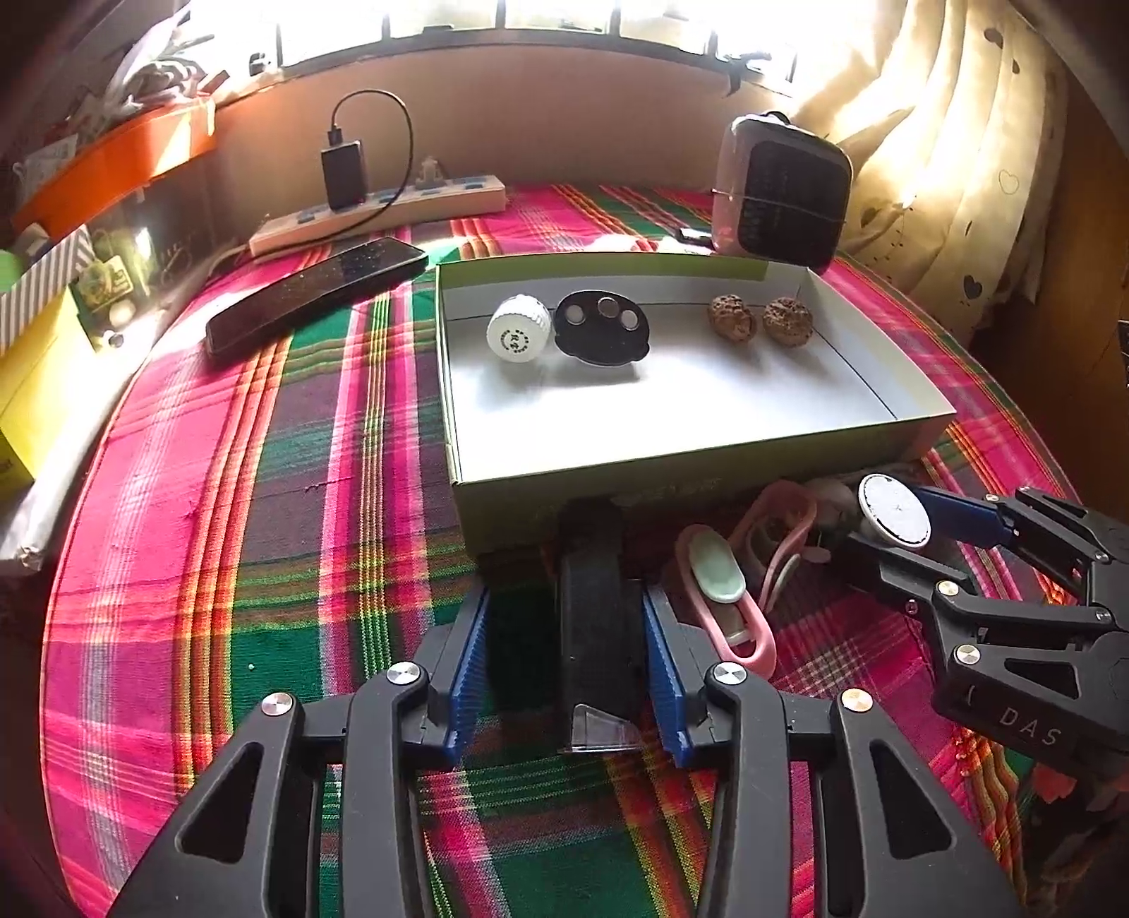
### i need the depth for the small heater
About 9.8 inches

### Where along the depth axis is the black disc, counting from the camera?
About 7.6 inches

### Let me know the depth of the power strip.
About 13.1 inches

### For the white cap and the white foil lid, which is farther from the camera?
The white cap

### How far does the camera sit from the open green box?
About 5.0 inches

